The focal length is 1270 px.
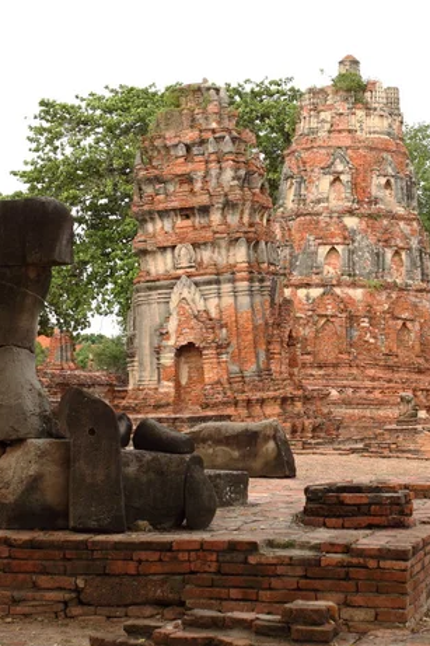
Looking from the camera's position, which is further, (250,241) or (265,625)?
(250,241)

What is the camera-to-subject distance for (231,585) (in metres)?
6.83

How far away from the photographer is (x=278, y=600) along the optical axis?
669 centimetres

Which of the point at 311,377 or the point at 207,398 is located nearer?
the point at 207,398

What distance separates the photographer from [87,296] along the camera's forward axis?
34.2m

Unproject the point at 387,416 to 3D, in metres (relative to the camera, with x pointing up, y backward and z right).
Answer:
(-2.52, -34.19, 4.62)

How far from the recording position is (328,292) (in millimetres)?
37093

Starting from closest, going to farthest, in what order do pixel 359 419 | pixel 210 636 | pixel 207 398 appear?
1. pixel 210 636
2. pixel 207 398
3. pixel 359 419

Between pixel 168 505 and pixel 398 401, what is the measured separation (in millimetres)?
27595

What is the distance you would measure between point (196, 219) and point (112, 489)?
62.8ft

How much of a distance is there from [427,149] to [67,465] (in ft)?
142

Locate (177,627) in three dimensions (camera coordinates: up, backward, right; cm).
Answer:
(-143, -605, -18)

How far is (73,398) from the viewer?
7.74m

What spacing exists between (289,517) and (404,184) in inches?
1219

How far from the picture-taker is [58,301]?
34174 mm

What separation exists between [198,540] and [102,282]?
90.3 feet

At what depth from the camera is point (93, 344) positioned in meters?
52.2

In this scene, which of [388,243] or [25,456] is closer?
[25,456]

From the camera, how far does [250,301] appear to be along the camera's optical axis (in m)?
25.9

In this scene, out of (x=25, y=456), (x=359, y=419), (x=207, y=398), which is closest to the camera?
(x=25, y=456)

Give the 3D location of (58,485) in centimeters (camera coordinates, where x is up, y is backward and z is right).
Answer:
(-98, -771, -95)

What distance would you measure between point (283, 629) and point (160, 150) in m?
21.8

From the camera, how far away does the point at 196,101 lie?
90.3ft
